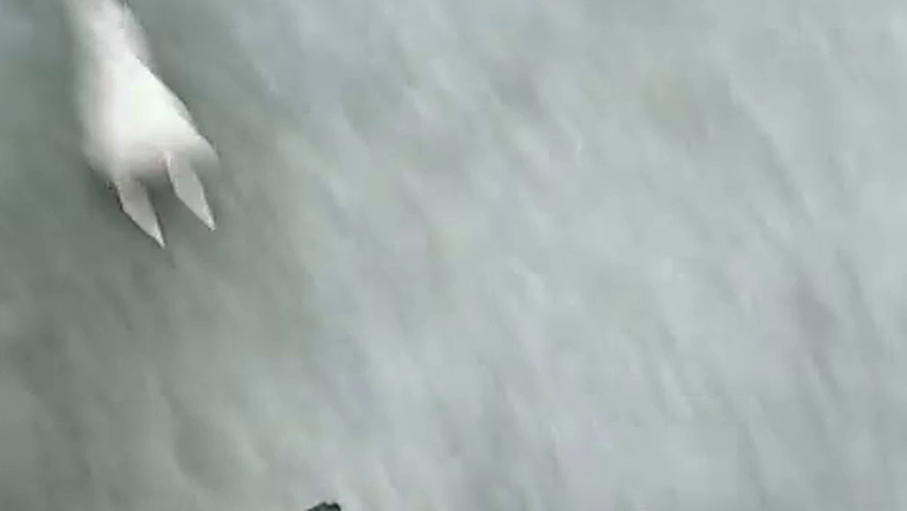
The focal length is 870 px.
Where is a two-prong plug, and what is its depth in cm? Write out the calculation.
Location: (134, 119)
Edges: (82, 133), (165, 84)
Apparent size = sqrt((165 - 82)**2 + (133 - 84)**2) = 96 px
Actual size ~ 2.4 cm
Distance = focal length * actual size / apparent size = 870 * 2.4 / 96 = 21.8 cm
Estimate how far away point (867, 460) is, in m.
0.23
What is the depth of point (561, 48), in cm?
24.5
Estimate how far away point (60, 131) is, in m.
0.22
